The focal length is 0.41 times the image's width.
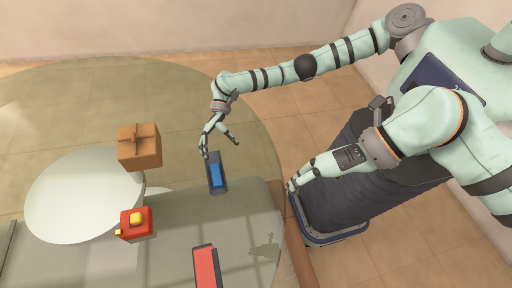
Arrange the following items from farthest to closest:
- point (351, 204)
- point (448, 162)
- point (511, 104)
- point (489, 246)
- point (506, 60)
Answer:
point (489, 246), point (351, 204), point (506, 60), point (511, 104), point (448, 162)

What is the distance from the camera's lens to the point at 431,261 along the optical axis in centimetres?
146.0

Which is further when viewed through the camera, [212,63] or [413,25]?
[212,63]

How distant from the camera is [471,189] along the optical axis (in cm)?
25.3

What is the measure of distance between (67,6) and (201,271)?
7.629 feet

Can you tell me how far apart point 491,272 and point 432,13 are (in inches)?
74.94

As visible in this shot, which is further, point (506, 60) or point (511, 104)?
point (506, 60)

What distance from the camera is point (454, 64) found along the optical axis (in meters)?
0.515

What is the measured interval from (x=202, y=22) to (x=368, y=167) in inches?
91.33

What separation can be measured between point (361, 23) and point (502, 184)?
2725 millimetres

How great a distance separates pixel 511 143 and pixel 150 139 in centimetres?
81.6

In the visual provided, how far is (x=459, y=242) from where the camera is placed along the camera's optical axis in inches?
61.19

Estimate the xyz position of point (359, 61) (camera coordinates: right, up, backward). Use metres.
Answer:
(1.188, 0.947, -2.522)

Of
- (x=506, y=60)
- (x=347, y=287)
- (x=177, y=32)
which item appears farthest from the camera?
(x=177, y=32)

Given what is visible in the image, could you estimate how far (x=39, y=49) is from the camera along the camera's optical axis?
1.978 meters

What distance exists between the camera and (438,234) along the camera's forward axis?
1.569 meters

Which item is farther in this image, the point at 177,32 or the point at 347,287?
the point at 177,32

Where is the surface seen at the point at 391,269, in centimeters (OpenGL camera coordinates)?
(86.6, -80.2, -140.3)

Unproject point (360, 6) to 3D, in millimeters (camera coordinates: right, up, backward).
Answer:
(1134, 1491, -2382)

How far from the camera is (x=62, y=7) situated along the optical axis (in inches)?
69.86

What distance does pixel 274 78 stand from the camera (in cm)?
72.2

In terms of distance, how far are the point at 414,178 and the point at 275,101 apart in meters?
1.559

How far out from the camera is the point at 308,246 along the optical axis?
1309 millimetres
